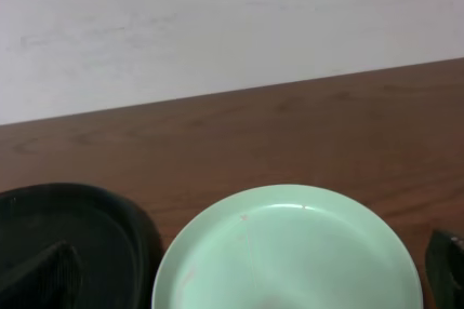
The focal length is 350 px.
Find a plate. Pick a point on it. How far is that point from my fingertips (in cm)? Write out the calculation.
Where the fingertips would meet: pixel (241, 265), depth ≈ 9.5 cm
Plate: pixel (287, 262), depth ≈ 28.6 cm
Ahead = object depth - fingertip depth = 28.6 - 9.5 = 19.1 cm
Right of the fingertips ≈ 3.7 cm
Down from the fingertips ≈ 6.7 cm
Straight-line distance = √(ahead² + right² + down²) = √(19.1² + 3.7² + 6.7²) = 20.6 cm
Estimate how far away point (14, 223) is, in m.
0.398
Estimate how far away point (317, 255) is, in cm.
28.5
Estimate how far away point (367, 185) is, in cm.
36.1
